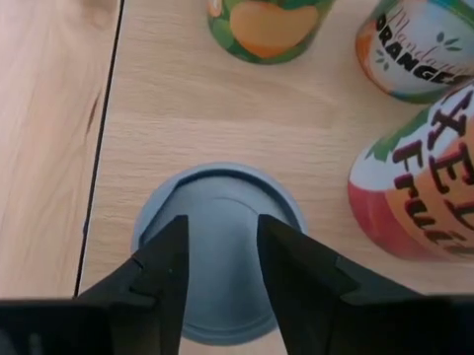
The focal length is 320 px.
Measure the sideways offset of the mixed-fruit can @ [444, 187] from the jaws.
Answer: Right: 6.5 centimetres.
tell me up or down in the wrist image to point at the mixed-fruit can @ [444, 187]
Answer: Up.
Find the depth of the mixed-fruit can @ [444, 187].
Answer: About 9.8 centimetres.
